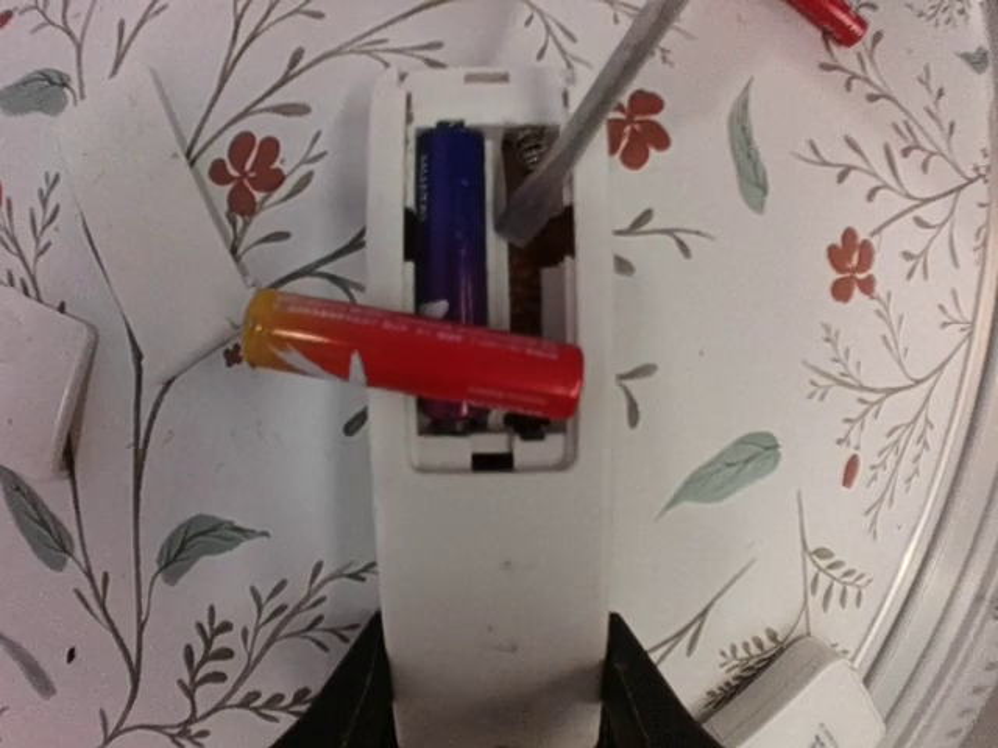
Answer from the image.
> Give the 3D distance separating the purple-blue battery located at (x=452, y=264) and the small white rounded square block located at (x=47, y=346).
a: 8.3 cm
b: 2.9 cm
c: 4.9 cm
a
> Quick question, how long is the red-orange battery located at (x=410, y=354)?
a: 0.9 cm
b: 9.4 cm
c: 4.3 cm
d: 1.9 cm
c
